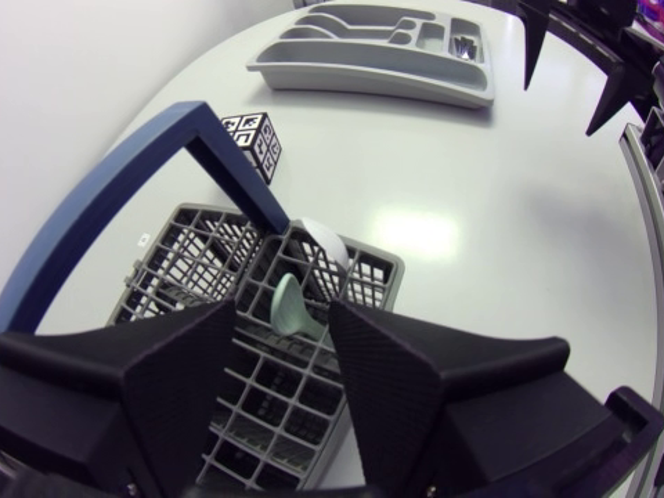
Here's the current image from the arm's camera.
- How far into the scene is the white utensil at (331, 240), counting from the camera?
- 14.5 cm.
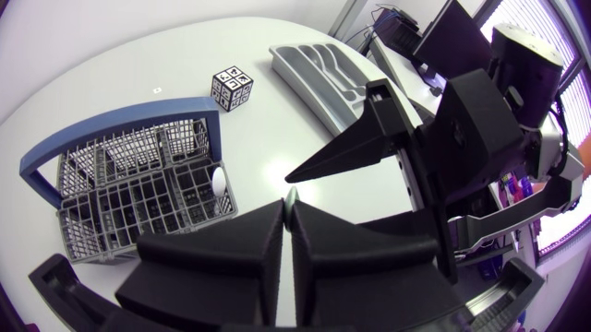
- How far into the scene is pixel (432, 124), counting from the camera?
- 10.4 cm.
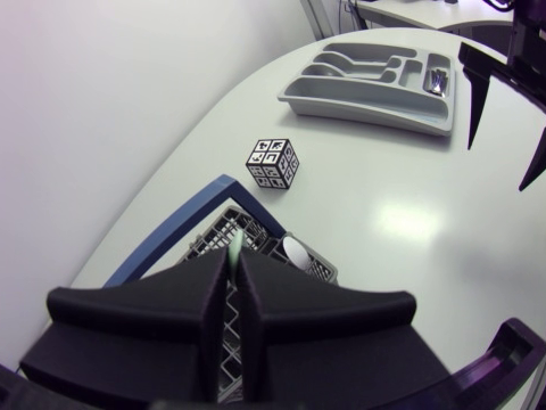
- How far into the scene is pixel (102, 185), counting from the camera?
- 54.1 cm.
